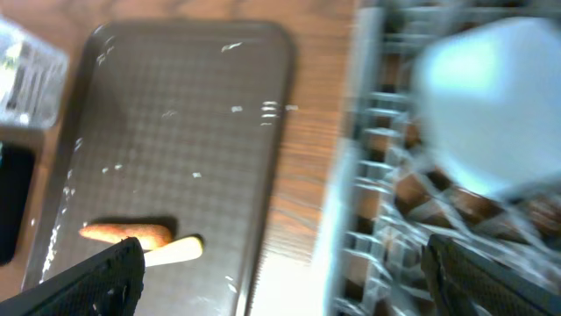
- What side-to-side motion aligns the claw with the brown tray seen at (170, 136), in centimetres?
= 13.2 to the left
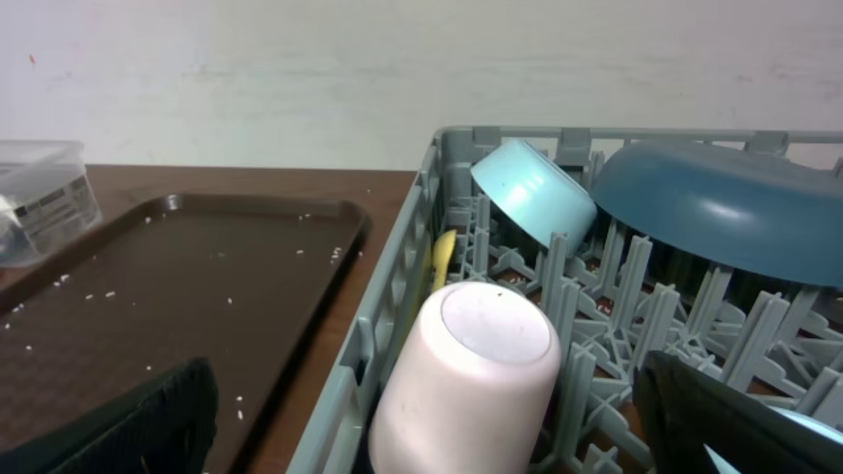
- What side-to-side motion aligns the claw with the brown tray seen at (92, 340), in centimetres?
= 26.6 to the left
